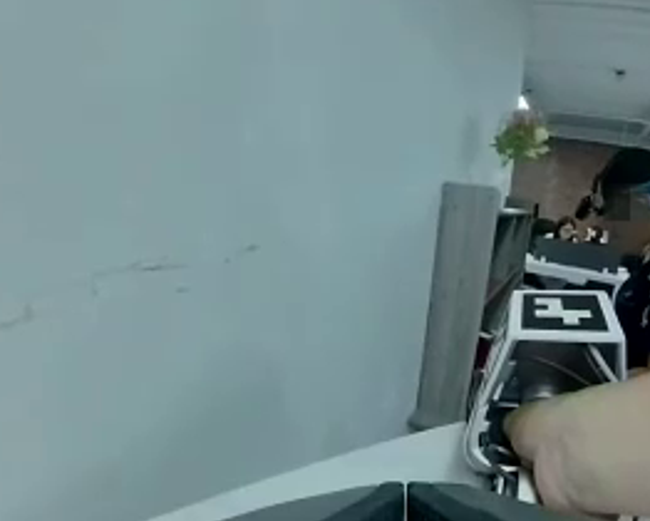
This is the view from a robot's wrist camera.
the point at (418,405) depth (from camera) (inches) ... 36
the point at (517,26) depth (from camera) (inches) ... 50
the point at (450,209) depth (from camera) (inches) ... 32
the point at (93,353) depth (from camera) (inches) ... 10
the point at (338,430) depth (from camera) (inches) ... 24
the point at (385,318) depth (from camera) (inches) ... 27
